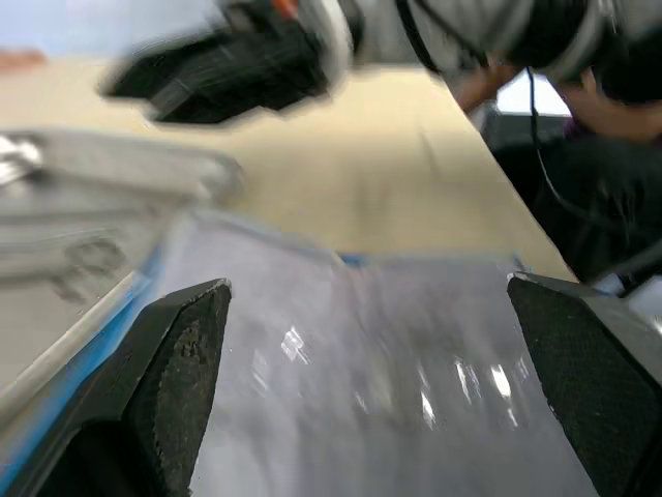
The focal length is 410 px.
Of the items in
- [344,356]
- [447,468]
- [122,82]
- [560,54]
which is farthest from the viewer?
[560,54]

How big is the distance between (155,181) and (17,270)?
0.10 meters

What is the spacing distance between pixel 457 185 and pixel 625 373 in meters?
0.23

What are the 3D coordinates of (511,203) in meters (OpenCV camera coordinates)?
(0.116, -0.027, 0.262)

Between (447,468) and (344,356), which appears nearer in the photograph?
(447,468)

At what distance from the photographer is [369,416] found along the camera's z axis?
133 mm

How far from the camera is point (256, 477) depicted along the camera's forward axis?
11.2 centimetres

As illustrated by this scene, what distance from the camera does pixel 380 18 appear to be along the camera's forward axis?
0.758 feet

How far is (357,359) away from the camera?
15.3cm

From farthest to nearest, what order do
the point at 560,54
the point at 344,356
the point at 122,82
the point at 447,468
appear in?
the point at 560,54 → the point at 122,82 → the point at 344,356 → the point at 447,468

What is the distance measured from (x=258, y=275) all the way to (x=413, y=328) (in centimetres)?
7.3

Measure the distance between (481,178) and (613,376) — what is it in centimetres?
24.3

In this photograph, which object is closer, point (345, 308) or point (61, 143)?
point (345, 308)

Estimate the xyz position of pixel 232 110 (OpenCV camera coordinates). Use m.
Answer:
(-0.047, -0.064, 0.193)

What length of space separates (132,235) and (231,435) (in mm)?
144

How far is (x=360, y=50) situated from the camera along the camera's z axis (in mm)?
241

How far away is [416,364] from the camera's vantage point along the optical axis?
152mm

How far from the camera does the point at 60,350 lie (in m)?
0.15

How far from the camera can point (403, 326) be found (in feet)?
0.55

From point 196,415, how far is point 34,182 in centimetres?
30.1

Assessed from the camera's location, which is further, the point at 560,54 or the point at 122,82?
the point at 560,54

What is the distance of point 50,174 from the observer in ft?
0.97

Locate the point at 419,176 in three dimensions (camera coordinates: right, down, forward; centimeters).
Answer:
(6.3, -5.0, 29.5)
